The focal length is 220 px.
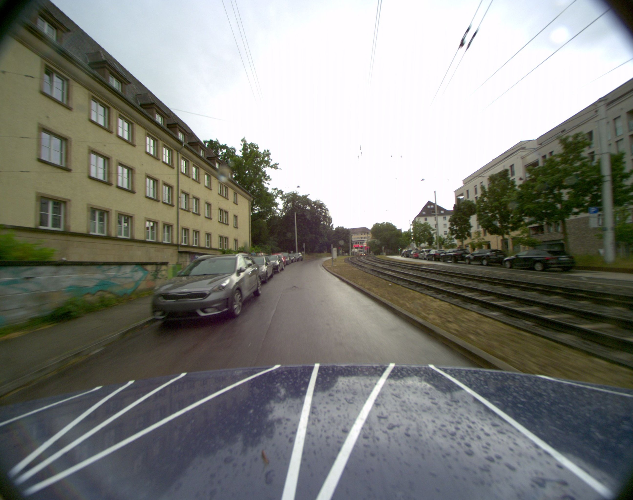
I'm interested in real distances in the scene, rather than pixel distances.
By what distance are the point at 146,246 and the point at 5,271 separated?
16928 mm

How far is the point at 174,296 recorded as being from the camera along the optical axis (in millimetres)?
4724

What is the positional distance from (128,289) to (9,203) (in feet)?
34.7

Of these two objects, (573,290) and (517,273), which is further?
(517,273)

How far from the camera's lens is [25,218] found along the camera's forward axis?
454 inches

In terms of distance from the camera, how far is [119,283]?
6.74 m

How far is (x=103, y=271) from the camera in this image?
6225 millimetres

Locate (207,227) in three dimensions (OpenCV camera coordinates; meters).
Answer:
(-13.65, -3.02, 27.45)

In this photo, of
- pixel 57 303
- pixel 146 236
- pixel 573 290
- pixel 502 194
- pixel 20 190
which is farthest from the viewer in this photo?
pixel 502 194

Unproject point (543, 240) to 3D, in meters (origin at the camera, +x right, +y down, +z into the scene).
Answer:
(38.84, -2.14, 38.23)

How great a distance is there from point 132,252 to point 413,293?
2034 cm

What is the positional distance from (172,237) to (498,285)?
2512 cm

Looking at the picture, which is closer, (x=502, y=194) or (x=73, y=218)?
(x=73, y=218)

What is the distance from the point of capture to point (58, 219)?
44.0 ft

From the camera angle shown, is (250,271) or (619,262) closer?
(250,271)

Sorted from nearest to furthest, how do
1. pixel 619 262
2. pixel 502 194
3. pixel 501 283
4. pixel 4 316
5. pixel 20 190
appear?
pixel 4 316, pixel 501 283, pixel 20 190, pixel 619 262, pixel 502 194

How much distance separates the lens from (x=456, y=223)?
29.8 metres

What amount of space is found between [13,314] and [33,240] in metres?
12.1

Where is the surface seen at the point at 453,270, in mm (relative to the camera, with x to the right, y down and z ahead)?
(9592, 1269, 15676)

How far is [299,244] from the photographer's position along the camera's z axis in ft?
199

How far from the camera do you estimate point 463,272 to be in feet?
47.9

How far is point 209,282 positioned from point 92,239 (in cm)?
1526

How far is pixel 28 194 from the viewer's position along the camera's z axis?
1167 centimetres
